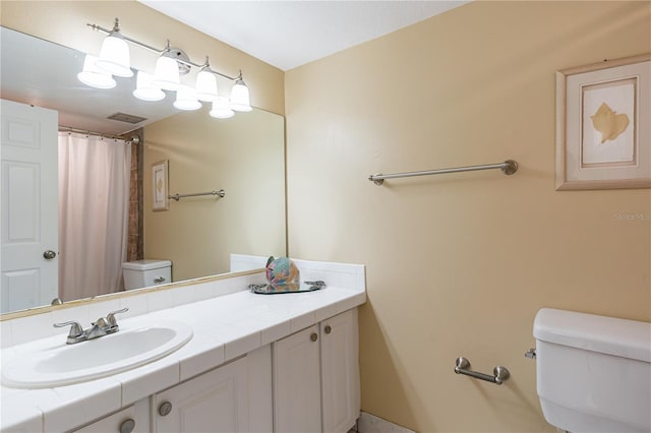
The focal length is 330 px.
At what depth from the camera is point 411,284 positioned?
167 cm

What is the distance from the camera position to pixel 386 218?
1746 mm

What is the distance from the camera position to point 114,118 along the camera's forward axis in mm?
1449

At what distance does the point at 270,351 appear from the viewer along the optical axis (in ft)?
4.32

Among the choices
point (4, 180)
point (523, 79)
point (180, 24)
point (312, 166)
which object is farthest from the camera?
point (312, 166)

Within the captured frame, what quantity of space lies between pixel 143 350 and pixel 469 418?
1423 millimetres

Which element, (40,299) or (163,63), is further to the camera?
(163,63)

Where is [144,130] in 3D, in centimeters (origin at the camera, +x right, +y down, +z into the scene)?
(-85, -40, 155)

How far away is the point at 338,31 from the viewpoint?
1717 millimetres

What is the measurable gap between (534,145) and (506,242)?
41 centimetres

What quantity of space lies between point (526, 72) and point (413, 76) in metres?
0.50

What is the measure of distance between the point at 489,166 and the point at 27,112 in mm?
1790

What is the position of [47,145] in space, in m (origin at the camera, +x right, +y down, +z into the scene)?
(-1.05, -0.27, 1.24)

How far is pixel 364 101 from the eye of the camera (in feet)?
5.98

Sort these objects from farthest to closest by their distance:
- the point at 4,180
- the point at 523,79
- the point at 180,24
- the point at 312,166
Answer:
the point at 312,166, the point at 180,24, the point at 523,79, the point at 4,180

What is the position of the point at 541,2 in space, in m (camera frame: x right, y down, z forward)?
(0.87, -0.86, 1.32)

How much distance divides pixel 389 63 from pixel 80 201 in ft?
5.17

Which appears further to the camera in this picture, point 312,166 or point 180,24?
point 312,166

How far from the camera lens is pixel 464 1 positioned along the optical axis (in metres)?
1.49

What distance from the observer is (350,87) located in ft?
6.17

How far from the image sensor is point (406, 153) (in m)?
1.68

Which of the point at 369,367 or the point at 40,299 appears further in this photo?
the point at 369,367

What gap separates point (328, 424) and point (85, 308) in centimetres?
118
